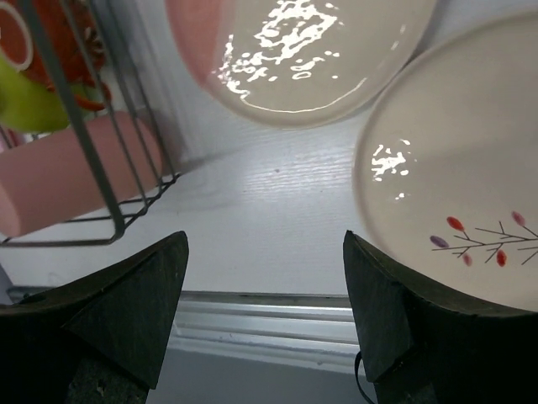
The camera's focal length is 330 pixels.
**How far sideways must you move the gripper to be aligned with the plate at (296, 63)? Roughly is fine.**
0.02 m to the right

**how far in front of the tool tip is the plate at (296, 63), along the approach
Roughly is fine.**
0.17 m

